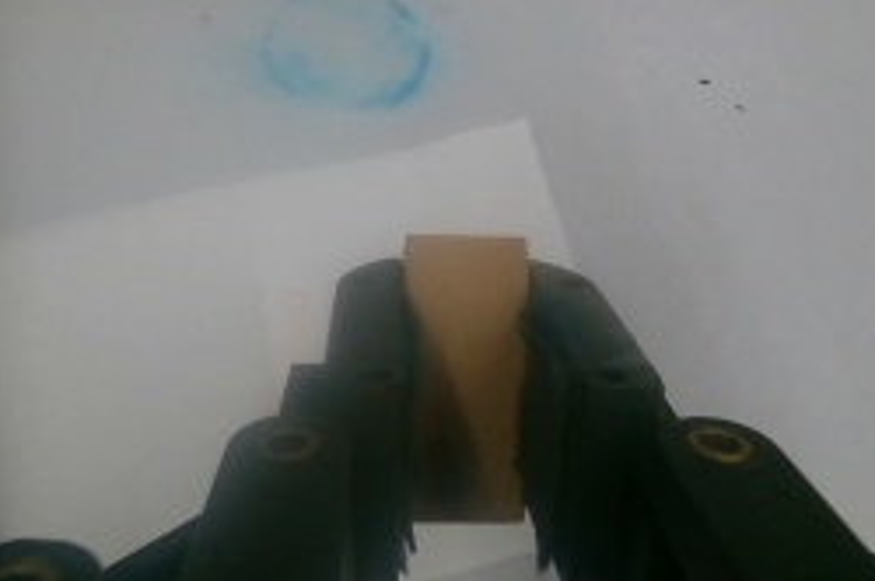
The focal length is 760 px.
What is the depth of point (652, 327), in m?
0.198
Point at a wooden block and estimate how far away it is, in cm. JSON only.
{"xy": [463, 271], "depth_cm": 9.9}
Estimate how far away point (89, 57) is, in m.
0.215
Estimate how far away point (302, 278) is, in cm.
19.6
